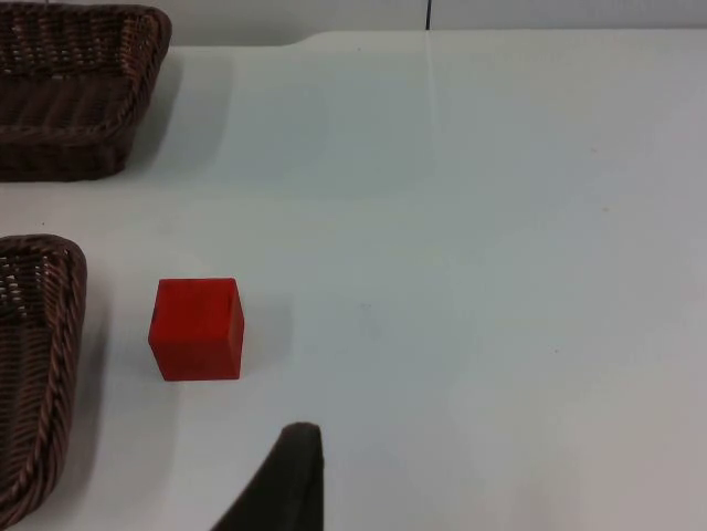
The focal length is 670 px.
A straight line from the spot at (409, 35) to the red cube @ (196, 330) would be 17.8 inches long.
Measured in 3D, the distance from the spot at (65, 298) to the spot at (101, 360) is 2.5 inches.
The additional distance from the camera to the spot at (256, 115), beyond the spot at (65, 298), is 8.8 inches.
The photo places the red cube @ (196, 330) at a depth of 16.0 inches.
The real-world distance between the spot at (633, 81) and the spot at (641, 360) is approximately 13.1 inches.
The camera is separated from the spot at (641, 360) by 17.7 inches.
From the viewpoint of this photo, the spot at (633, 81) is 25.9 inches away.
